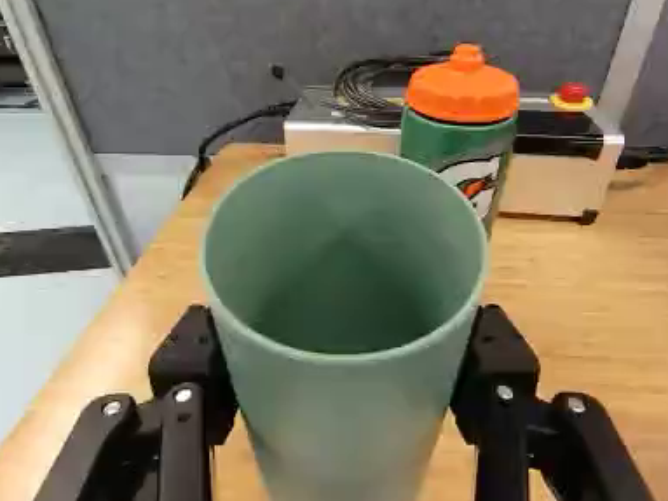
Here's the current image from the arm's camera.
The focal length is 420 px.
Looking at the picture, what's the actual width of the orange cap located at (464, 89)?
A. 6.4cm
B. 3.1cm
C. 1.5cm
A.
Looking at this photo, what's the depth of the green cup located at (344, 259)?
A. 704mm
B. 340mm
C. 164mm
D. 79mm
C.
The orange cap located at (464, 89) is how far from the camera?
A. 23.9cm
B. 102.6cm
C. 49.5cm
A.
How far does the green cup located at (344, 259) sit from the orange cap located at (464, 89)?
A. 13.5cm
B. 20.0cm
A.
